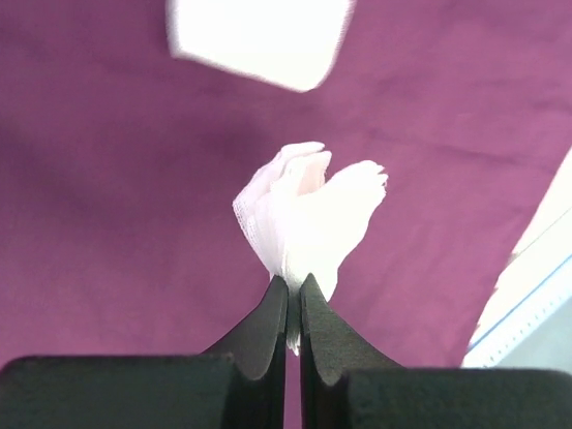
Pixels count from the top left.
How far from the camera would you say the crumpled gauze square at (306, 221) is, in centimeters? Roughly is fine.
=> 13 cm.
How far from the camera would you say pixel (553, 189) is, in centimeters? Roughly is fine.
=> 33 cm.
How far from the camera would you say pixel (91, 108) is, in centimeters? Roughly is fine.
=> 17 cm.
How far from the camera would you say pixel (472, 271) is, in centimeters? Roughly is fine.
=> 33 cm.
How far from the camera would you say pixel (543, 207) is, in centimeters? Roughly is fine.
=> 33 cm.
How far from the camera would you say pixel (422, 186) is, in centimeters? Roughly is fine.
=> 26 cm.
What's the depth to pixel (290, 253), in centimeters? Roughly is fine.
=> 13 cm.
